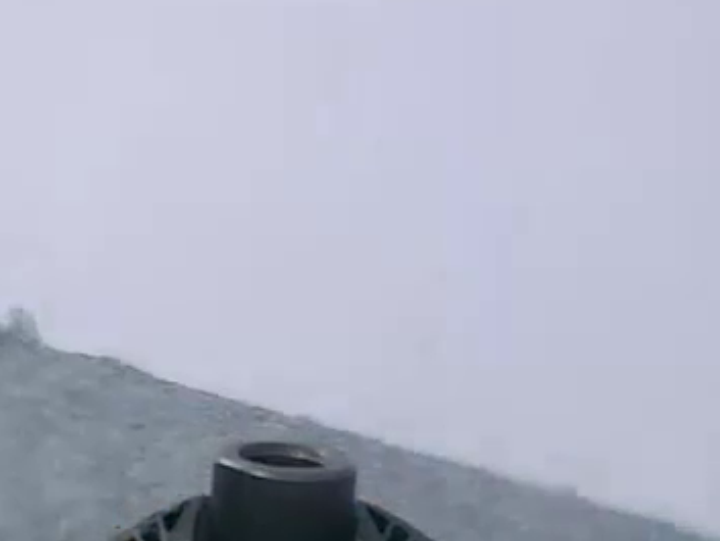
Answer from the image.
Going straight from the surface at (335, 62) to the surface at (219, 148) covers 6.9 cm.
Along the camera's viewing axis, the surface at (266, 188) is 42.3 cm out.
The surface at (419, 129) appears at a camera distance of 39.2 cm.
